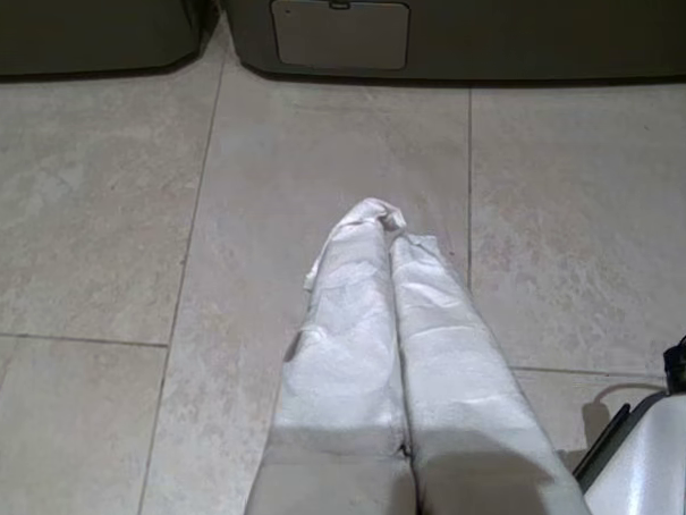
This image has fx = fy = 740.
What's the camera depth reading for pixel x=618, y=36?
About 0.869 m.
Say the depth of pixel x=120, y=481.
About 0.739 m.
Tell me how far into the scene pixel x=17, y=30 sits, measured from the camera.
About 0.891 m.
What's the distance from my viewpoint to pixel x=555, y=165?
About 0.899 m.
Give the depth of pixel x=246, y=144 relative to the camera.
About 0.923 m.
